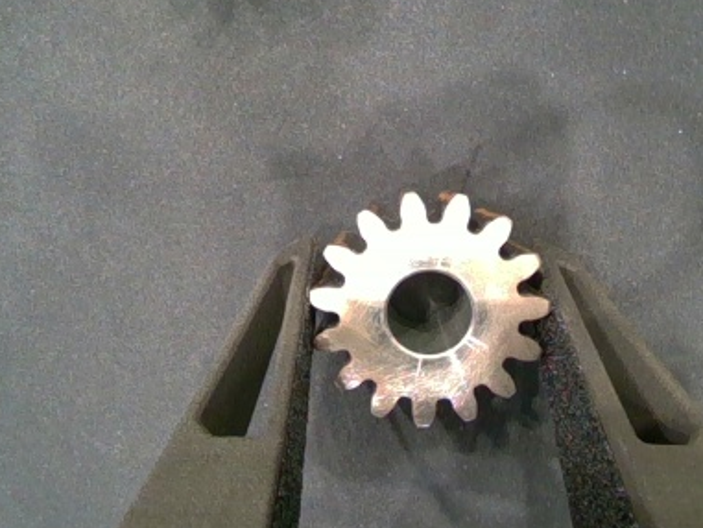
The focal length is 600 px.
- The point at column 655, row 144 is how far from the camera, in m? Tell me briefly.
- The point at column 655, row 144 is at a depth of 0.121 m.
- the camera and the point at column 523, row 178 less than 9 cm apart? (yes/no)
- no
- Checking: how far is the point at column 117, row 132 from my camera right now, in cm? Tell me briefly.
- The range from the camera to the point at column 117, row 132 is 12.7 cm.
